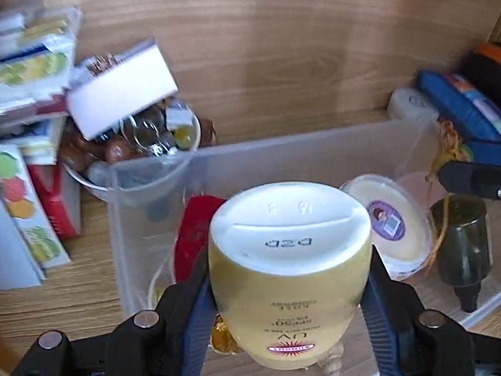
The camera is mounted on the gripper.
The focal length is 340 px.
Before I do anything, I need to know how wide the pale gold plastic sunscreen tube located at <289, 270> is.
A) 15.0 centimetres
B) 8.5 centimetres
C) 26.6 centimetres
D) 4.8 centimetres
D
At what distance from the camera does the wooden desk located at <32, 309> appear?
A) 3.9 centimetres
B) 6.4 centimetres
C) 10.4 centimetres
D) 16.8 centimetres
D
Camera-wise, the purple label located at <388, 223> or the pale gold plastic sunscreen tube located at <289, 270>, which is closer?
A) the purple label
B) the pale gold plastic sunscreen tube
B
